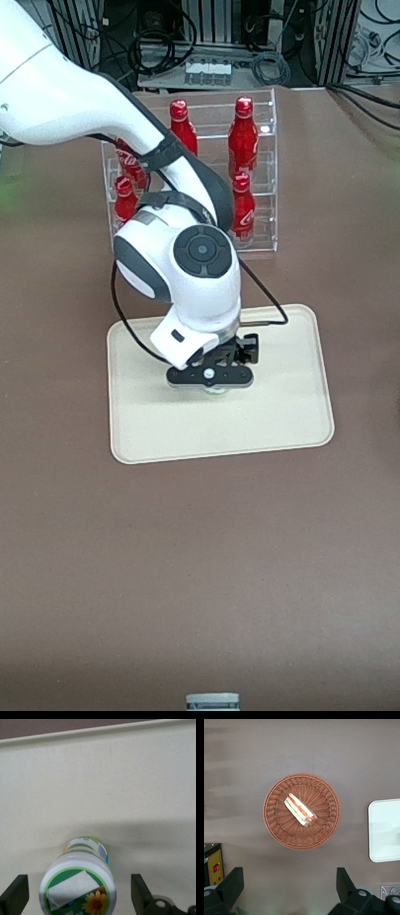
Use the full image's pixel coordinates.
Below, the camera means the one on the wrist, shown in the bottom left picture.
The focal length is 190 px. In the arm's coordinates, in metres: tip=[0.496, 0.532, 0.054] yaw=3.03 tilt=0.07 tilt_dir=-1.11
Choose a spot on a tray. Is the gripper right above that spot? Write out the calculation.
Tray: pixel (80, 781)
Spot straight below the gripper: (80, 877)
Offset right in the image ≈ -0.004 m
Offset up in the image ≈ 0.082 m
Image right, in the arm's axes = (cos(yaw), sin(yaw)) = (cos(3.03), sin(3.03)) = (-0.994, 0.111)
Image up, in the arm's axes = (-sin(yaw), cos(yaw)) = (-0.111, -0.994)
Move = offset right × image right + offset up × image up = -0.004 × (-0.994, 0.111) + 0.082 × (-0.111, -0.994) = (-0.005, -0.082) m
Target = tip + move = (0.496, 0.532) + (-0.005, -0.082) = (0.491, 0.450) m
Distance to move = √((-0.005)² + (-0.082)²) = 0.082 m
Lined up (within 0.02 m)? 0.082 ≥ 0.02, so no
